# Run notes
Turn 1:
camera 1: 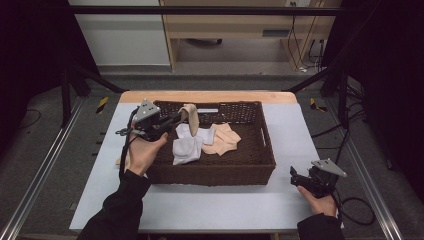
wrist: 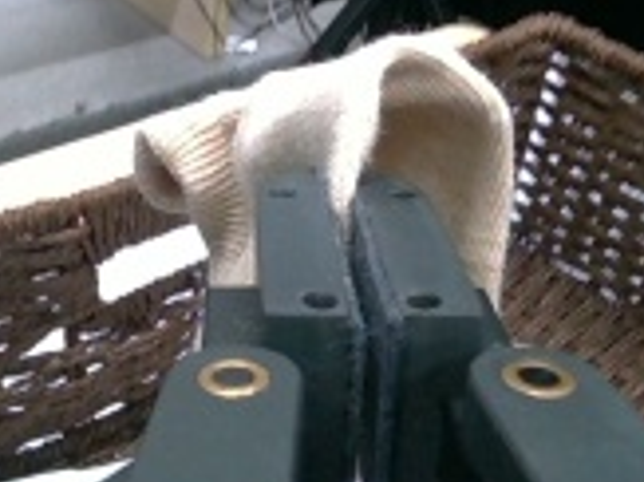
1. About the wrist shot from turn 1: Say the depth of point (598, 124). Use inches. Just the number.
14.9
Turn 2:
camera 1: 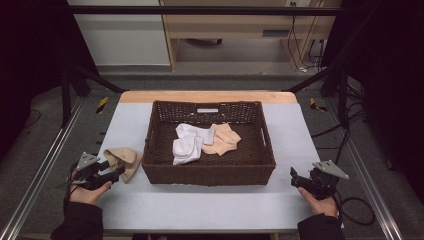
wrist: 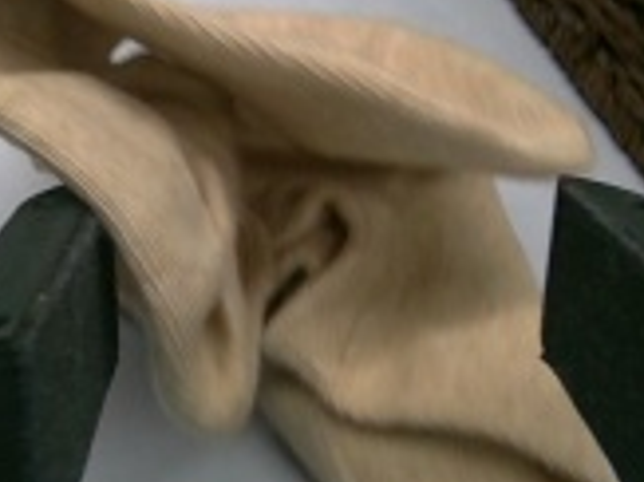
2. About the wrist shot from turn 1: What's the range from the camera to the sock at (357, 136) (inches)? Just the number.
4.5
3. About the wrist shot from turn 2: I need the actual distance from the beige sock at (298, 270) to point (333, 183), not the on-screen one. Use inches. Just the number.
0.6
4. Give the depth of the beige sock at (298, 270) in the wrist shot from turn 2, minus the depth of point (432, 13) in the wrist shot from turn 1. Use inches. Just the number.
-55.9
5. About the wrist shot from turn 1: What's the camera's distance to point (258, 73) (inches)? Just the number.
69.6
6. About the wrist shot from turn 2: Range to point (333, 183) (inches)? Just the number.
5.2
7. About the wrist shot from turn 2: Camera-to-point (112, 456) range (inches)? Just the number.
5.9
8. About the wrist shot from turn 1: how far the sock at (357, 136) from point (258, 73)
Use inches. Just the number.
66.6
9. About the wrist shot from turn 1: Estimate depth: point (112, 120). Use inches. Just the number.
62.4
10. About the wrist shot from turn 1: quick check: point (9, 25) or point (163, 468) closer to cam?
point (163, 468)
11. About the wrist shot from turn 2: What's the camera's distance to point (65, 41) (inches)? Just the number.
4.2
